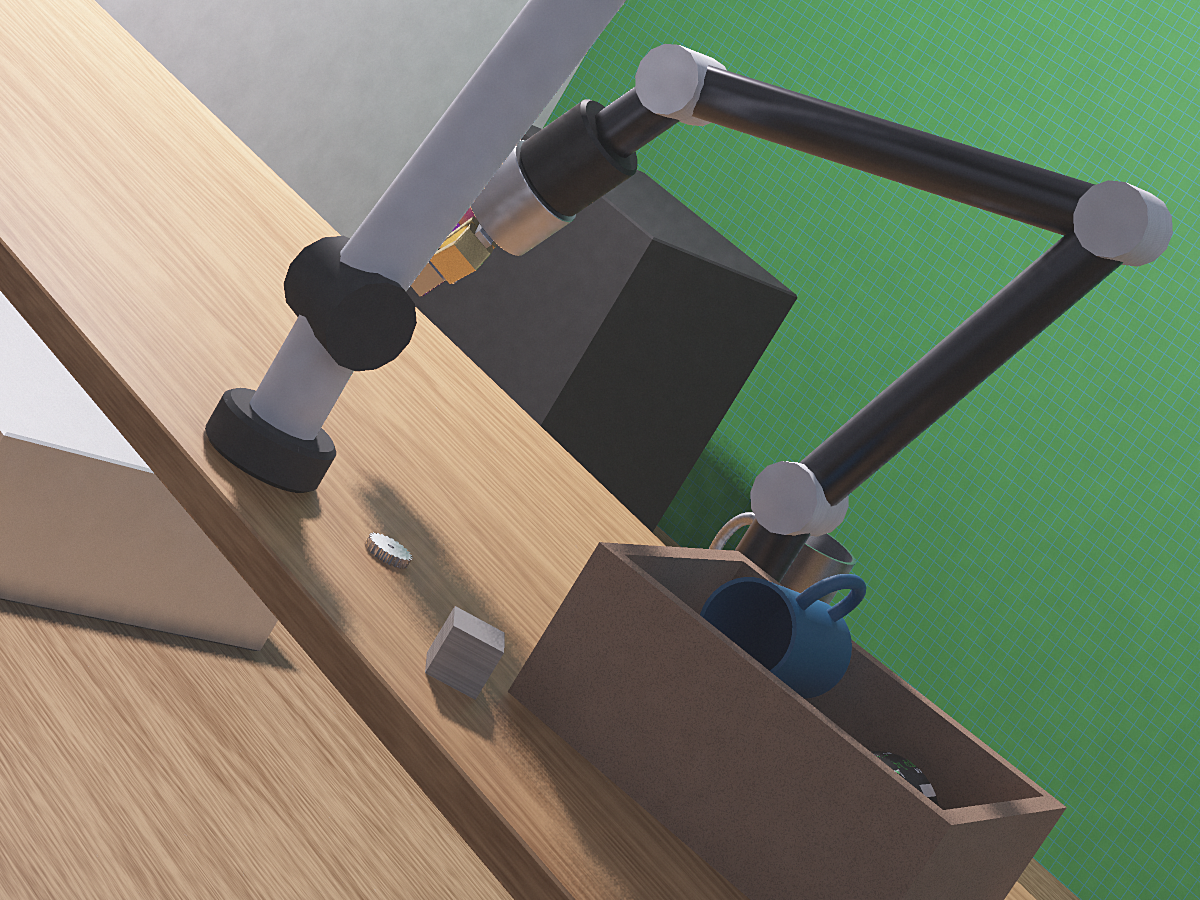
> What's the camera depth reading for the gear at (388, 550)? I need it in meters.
Approx. 1.89 m
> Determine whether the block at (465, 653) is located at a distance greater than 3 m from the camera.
Nope
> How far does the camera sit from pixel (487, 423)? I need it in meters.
Approx. 2.36 m
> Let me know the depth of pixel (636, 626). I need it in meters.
Approx. 1.74 m
